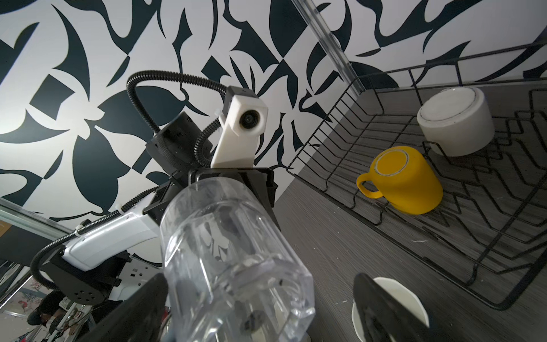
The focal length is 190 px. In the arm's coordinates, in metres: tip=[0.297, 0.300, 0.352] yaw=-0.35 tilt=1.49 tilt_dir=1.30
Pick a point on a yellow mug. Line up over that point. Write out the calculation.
Yellow mug: at (405, 180)
Where the gripper would land: below the picture
Offset right in the picture ≈ 0.102 m
Offset up in the picture ≈ 0.188 m
Picture right, in the arm's axes = (cos(yaw), sin(yaw)) = (cos(-0.35), sin(-0.35)) = (0.939, -0.343)
Picture up, in the arm's axes = (-sin(yaw), cos(yaw)) = (0.343, 0.939)
Move = offset right * picture right + offset up * picture up = 0.102 * (0.939, -0.343) + 0.188 * (0.343, 0.939) = (0.160, 0.142) m
Goal = tip + move = (0.297, 0.300) + (0.160, 0.142) = (0.457, 0.442) m
Distance to move = sqrt(0.160^2 + 0.142^2) = 0.214 m
Already lined up (within 0.02 m)? 0.214 >= 0.02, so no
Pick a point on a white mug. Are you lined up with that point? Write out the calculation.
White mug: at (456, 121)
Where the gripper would land: below the picture
Offset right in the picture ≈ 0.207 m
Offset up in the picture ≈ 0.238 m
Picture right, in the arm's axes = (cos(yaw), sin(yaw)) = (cos(-0.35), sin(-0.35)) = (0.939, -0.343)
Picture up, in the arm's axes = (-sin(yaw), cos(yaw)) = (0.343, 0.939)
Move = offset right * picture right + offset up * picture up = 0.207 * (0.939, -0.343) + 0.238 * (0.343, 0.939) = (0.276, 0.152) m
Goal = tip + move = (0.297, 0.300) + (0.276, 0.152) = (0.573, 0.452) m
Distance to move = sqrt(0.276^2 + 0.152^2) = 0.315 m
Lined up (within 0.02 m)? 0.315 >= 0.02, so no
